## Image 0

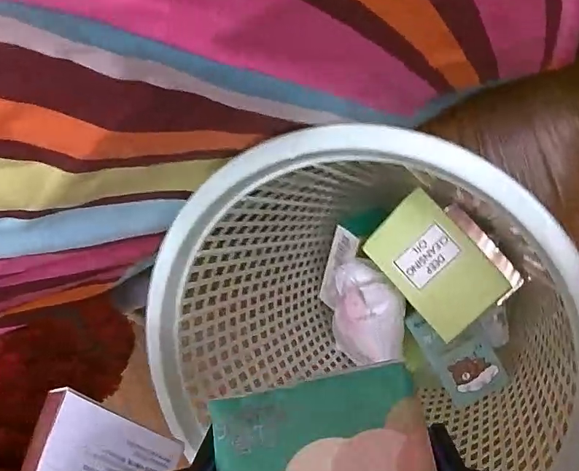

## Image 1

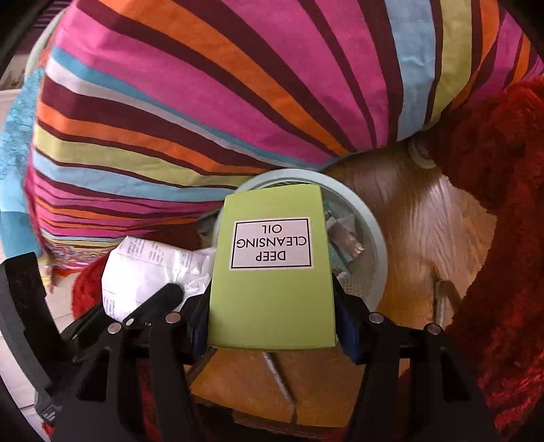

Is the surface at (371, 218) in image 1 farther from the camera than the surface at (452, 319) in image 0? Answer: no
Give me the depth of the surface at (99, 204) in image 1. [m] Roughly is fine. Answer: 0.18 meters
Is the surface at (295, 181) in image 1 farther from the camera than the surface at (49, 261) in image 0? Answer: yes
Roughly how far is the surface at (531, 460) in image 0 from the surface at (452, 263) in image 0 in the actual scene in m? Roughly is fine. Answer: 0.13 meters
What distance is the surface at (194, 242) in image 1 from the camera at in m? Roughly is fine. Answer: 0.46 meters
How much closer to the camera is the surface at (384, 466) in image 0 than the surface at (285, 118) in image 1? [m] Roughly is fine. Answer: 0.06 meters
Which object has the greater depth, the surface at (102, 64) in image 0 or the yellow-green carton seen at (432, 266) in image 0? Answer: the yellow-green carton seen at (432, 266) in image 0
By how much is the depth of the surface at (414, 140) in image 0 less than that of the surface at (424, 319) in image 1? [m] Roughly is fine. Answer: 0.20 meters
